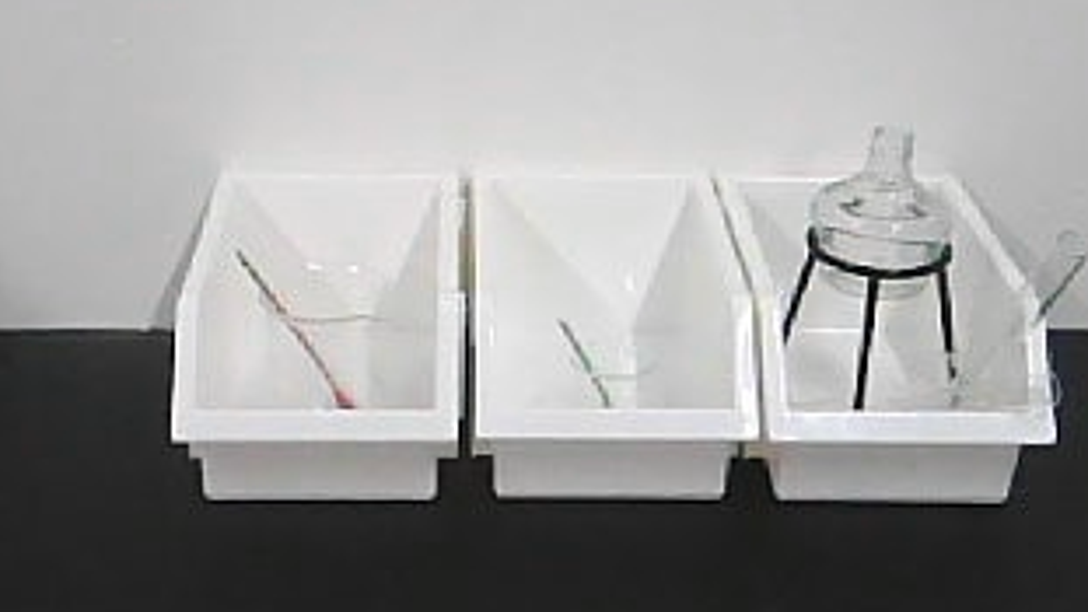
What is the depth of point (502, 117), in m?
1.09
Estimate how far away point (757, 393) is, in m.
0.93
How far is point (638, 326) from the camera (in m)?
1.14
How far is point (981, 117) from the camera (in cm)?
109.2
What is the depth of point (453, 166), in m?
1.10
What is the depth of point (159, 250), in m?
1.13
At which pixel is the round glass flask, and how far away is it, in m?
(872, 246), 0.972 m
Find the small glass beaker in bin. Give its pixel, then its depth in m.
(334, 295), 1.118 m
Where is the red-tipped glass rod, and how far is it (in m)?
(337, 389), 1.067 m
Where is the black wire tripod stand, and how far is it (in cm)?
(935, 267), 104.0 cm
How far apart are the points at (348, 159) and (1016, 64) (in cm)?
42.6
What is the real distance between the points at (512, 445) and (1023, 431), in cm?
27.5
